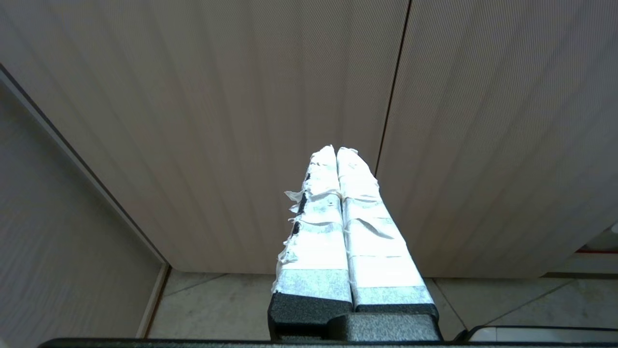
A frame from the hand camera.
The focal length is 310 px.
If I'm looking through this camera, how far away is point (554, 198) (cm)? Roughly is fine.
48

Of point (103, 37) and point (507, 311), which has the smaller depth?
point (103, 37)

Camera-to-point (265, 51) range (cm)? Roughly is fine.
31

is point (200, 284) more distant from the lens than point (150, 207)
Yes

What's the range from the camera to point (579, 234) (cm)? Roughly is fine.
56

